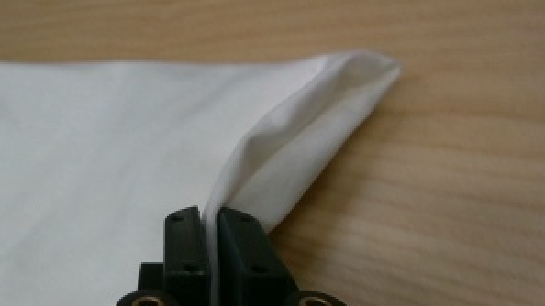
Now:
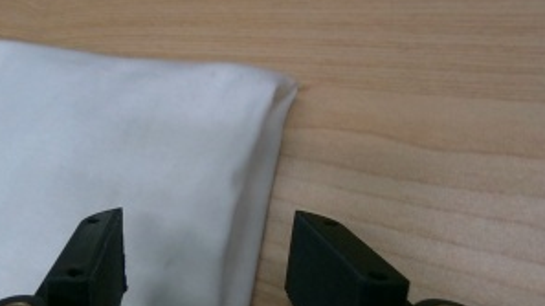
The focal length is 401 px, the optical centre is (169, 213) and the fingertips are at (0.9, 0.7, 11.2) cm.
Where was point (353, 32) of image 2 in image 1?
[472, 18]
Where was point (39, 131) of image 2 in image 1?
[150, 133]
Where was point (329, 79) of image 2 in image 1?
[446, 67]
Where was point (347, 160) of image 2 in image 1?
[465, 141]
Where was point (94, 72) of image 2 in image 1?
[201, 79]
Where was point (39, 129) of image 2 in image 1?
[150, 131]
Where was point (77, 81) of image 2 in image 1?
[186, 88]
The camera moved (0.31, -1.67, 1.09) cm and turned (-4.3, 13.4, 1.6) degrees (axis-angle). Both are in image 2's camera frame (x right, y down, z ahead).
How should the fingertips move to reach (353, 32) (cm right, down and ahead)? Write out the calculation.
Same point in image 1: (472, 18)
Lens distortion: small
Corrected for the turn = (472, 18) rotated by (4.3, -13.4, -1.6) degrees = (348, 2)
Shift in y = 2 - 32 = -30 px
Pixels from centre = 2 - 213 = -211 px
Depth = (focal length × move down - pixels from centre × move ahead) / shift = (401 × (-1.67) - (-211) × 1.09) / (-30) = (-669.67 - (-229.99)) / (-30) = -439.68 / (-30) = 14.7 cm
Right of the camera ≈ 6.8 cm
Down from the camera ≈ -6.8 cm
From the fingertips = (right, down, depth) - fingertips = (6.8, -6.8, 14.7) - (0.9, 0.7, 11.2) = (5.9, -7.5, 3.5) cm
Between the fingers? no
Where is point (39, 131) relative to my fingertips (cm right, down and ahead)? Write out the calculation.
Same point in image 1: (150, 133)
Lens distortion: small
Corrected for the turn = (150, 133) rotated by (4.3, -13.4, -1.6) degrees = (49, 99)
Shift in y = 99 - 131 = -32 px
Pixels from centre = 99 - 213 = -114 px
Depth = (focal length × move down - pixels from centre × move ahead) / shift = (401 × (-1.67) - (-114) × 1.09) / (-32) = (-669.67 - (-124.26)) / (-32) = -545.41 / (-32) = 17.0 cm
Right of the camera = (x - centre x) × depth / focal length = (39 - 169) × 17.0 / 401 = -5.5 cm
Down from the camera = (y - centre y) × depth / focal length = (131 - 213) × 17.0 / 401 = -3.5 cm
From the fingertips = (right, down, depth) - fingertips = (-5.5, -3.5, 17.0) - (0.9, 0.7, 11.2) = (-6.4, -4.2, 5.8) cm
Between the fingers? no
